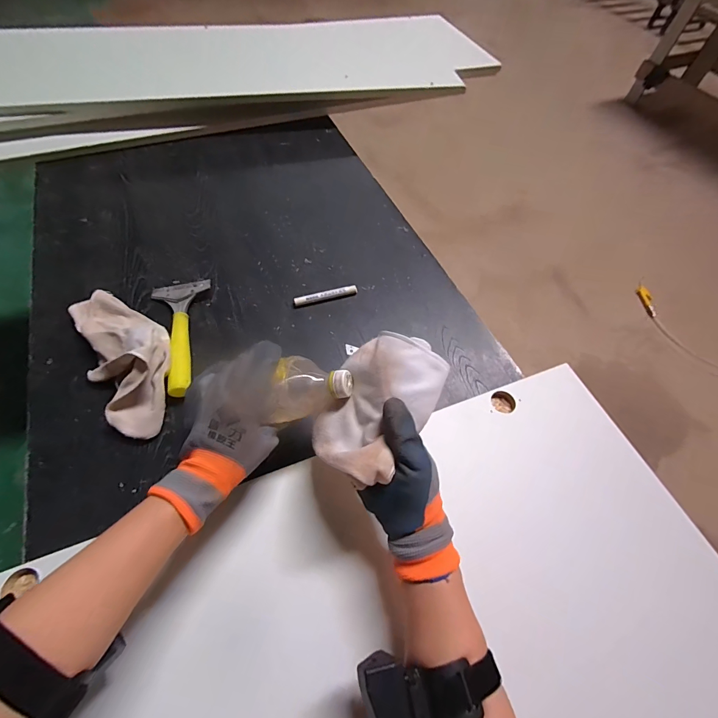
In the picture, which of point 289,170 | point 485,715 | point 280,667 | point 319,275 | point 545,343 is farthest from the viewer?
point 545,343

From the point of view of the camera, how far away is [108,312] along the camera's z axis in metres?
0.540

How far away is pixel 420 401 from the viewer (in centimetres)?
33.9

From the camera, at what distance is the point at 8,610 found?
0.742 ft

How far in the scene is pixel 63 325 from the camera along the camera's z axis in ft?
1.752

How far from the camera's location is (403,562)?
1.019 ft

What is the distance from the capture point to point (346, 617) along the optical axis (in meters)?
0.362

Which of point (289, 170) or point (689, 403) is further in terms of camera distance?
point (689, 403)

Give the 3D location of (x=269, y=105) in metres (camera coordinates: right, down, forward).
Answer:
(-0.238, -0.671, 0.920)

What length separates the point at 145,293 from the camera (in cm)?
59.2

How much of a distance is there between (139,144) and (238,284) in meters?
0.538

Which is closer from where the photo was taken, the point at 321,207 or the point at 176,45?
the point at 321,207

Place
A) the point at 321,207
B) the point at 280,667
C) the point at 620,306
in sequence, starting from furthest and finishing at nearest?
the point at 620,306, the point at 321,207, the point at 280,667

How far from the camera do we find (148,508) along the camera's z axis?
29.3cm

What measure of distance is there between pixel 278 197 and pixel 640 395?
1630 millimetres

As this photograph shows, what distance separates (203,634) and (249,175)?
81.8 centimetres

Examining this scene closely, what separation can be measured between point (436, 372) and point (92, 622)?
326 mm

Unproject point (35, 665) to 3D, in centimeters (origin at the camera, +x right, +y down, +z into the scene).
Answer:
(-20.2, 19.1, 21.6)

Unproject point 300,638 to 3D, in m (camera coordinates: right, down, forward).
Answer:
(-0.060, 0.285, 0.354)

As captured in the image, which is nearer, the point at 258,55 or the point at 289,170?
the point at 289,170

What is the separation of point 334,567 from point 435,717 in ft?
0.503

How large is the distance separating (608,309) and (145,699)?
224.9 centimetres

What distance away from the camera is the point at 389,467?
311mm
